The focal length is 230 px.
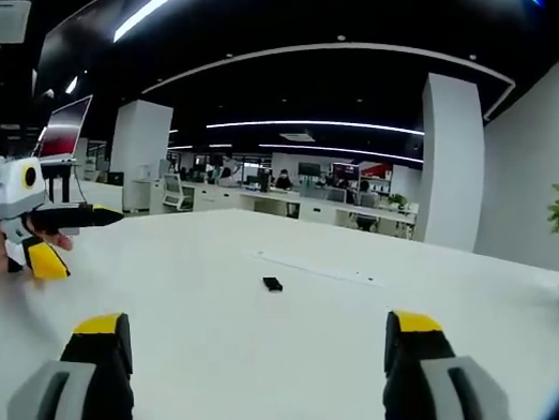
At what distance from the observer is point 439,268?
0.468m

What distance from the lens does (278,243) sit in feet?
1.833

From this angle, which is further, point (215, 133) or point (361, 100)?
point (215, 133)

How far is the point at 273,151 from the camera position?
486.8cm

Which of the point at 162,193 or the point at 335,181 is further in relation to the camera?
the point at 335,181

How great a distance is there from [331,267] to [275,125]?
4727 mm

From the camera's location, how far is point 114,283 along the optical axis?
0.759 ft

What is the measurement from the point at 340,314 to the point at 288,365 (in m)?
0.117

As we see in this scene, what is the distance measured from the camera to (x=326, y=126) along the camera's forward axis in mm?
4735

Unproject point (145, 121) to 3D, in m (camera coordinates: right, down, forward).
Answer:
(-2.875, -1.987, 4.035)

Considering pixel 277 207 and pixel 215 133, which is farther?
pixel 215 133

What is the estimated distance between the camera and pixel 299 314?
24.8 cm

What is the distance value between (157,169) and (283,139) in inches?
108.35

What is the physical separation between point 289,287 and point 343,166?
4794 millimetres

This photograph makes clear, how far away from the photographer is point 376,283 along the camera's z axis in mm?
364

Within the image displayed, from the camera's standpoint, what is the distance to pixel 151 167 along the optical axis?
4.086 metres

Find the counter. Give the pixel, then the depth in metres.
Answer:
(237,329), 0.204 metres

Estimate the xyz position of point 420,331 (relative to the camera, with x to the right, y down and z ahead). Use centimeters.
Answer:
(6.5, 5.3, 7.6)
